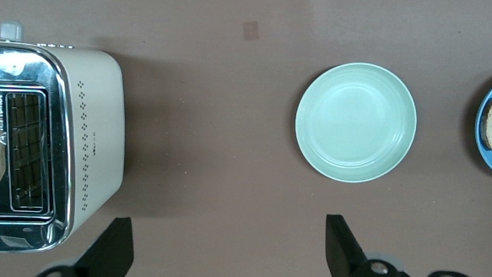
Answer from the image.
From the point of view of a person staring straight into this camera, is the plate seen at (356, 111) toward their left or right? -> left
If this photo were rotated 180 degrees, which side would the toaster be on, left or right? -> right
